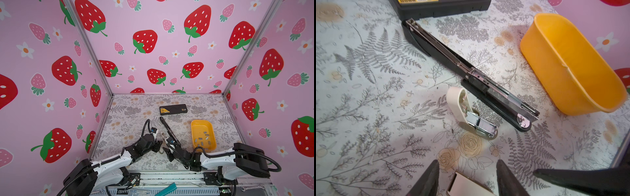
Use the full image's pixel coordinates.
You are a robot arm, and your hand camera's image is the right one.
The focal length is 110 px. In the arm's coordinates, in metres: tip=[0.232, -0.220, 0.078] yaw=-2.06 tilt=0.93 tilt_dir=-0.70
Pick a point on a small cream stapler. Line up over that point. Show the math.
Small cream stapler: at (469, 112)
Spot straight below the gripper: (454, 163)
Error right in the picture ~ 0.016 m
Error up in the picture ~ 0.064 m
Picture right, in the arm's axes = (cos(yaw), sin(yaw)) = (cos(-2.06), sin(-2.06)) = (-0.470, -0.883)
Picture up, in the arm's axes = (-sin(yaw), cos(yaw)) = (0.883, -0.470)
Move = error right * picture right + error up * picture up = 0.016 * (-0.470, -0.883) + 0.064 * (0.883, -0.470) = (0.049, -0.044) m
New position = tip + move = (0.232, -0.220) + (0.049, -0.044) = (0.281, -0.264) m
Distance to move = sqrt(0.049**2 + (-0.044)**2) = 0.066 m
Lined up to begin with (within 0.02 m)? 0.066 >= 0.02, so no
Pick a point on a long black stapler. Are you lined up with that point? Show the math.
Long black stapler: at (469, 79)
Spot straight below the gripper: (454, 163)
Error right in the picture ~ 0.017 m
Error up in the picture ~ 0.123 m
Picture right, in the arm's axes = (cos(yaw), sin(yaw)) = (cos(-2.06), sin(-2.06)) = (-0.470, -0.883)
Picture up, in the arm's axes = (-sin(yaw), cos(yaw)) = (0.883, -0.470)
Move = error right * picture right + error up * picture up = 0.017 * (-0.470, -0.883) + 0.123 * (0.883, -0.470) = (0.101, -0.073) m
New position = tip + move = (0.232, -0.220) + (0.101, -0.073) = (0.333, -0.293) m
Distance to move = sqrt(0.101**2 + (-0.073)**2) = 0.125 m
Lined up (within 0.02 m)? 0.125 >= 0.02, so no
